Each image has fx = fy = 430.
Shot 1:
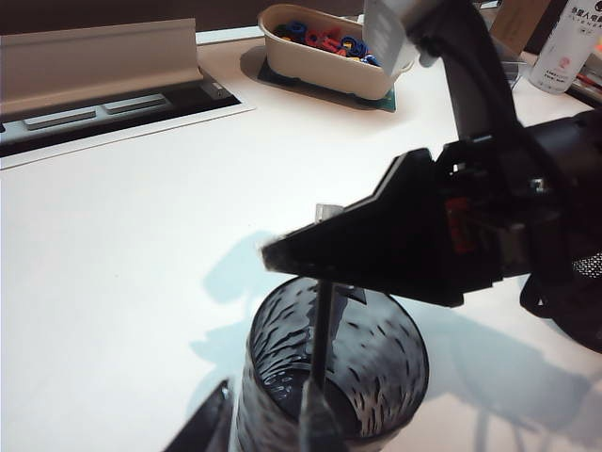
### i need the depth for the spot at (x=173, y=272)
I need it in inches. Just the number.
12.0

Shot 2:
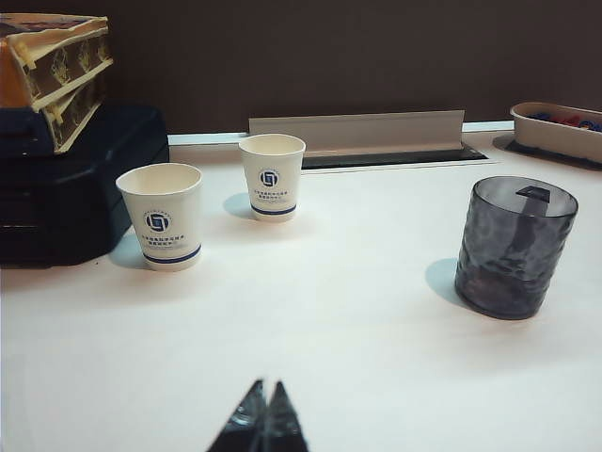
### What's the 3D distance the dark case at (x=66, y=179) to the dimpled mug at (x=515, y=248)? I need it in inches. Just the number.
15.1

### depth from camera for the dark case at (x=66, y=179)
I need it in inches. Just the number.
15.1

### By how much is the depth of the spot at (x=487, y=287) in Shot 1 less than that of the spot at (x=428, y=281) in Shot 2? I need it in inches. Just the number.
9.7

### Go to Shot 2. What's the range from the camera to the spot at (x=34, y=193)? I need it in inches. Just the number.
14.9

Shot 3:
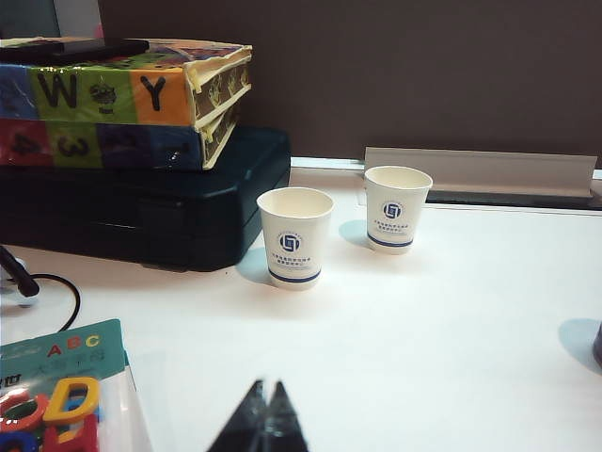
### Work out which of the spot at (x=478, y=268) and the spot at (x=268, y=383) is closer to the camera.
spot at (x=268, y=383)

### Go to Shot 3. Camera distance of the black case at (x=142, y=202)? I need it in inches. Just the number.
16.7

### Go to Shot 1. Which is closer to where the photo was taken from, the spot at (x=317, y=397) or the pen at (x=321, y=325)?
spot at (x=317, y=397)

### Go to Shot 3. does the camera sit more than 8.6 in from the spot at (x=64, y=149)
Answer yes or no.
yes

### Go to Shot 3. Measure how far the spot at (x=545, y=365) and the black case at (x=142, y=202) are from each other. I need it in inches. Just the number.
15.4

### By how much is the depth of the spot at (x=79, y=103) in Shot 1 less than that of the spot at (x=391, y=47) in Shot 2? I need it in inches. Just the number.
10.5

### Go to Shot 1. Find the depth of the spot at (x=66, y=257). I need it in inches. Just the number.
11.7

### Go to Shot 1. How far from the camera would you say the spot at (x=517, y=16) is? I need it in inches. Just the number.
28.2

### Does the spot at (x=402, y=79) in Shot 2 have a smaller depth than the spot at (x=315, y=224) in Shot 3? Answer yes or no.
no

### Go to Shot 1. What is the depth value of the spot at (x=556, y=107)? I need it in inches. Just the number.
25.9

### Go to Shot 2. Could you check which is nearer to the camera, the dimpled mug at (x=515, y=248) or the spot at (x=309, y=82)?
dimpled mug at (x=515, y=248)

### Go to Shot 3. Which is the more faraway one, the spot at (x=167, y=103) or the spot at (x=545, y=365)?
spot at (x=167, y=103)

